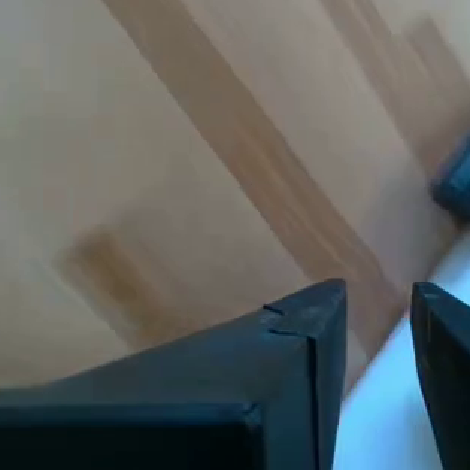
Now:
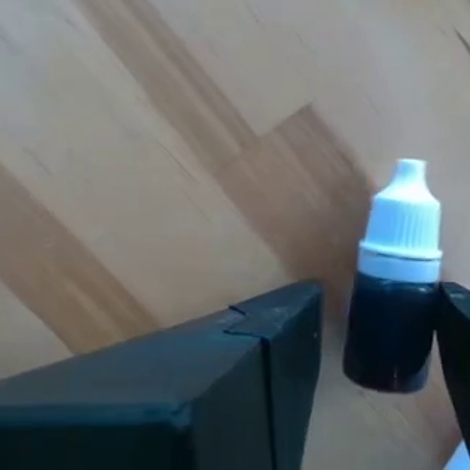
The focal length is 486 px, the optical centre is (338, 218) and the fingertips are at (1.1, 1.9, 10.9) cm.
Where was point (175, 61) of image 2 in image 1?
out of view
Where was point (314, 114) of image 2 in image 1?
[435, 29]
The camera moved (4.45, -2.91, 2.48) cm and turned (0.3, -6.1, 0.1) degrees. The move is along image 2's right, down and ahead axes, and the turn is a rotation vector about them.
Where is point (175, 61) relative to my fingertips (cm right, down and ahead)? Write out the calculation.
In image 1: out of view, so can't triangulate
Depth ≈ 9.3 cm
Right of the camera = (x - centre x) * depth / focal length = (175 - 338) * 9.3 / 486 = -3.1 cm
Down from the camera = (y - centre y) * depth / focal length = (61 - 218) * 9.3 / 486 = -3.0 cm
From the fingertips = (right, down, depth) - fingertips = (-3.1, -3.0, 9.3) - (1.1, 1.9, 10.9) = (-4.2, -4.9, -1.6) cm
If I closed now, would that point be between the fingertips? no
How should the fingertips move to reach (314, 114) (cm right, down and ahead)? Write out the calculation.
In image 1: (435, 29)
Lens distortion: small
Without the rotation = (435, 29) rotated by (-0.3, 6.1, -0.1) degrees = (490, 27)
Parallax in x = 490 - 314 = 176 px
Pixels from centre = 490 - 338 = 152 px
Depth = (focal length * move right - pixels from centre * move ahead) / parallax = (486 * 4.45 - 152 * 2.48) / 176 = (2162.7 - 376.96) / 176 = 1785.74 / 176 = 10.1 cm
Right of the camera = (x - centre x) * depth / focal length = (314 - 338) * 10.1 / 486 = -0.5 cm
Down from the camera = (y - centre y) * depth / focal length = (114 - 218) * 10.1 / 486 = -2.2 cm
From the fingertips = (right, down, depth) - fingertips = (-0.5, -2.2, 10.1) - (1.1, 1.9, 10.9) = (-1.6, -4.1, -0.8) cm
If I closed now, would that point be between the fingertips? no
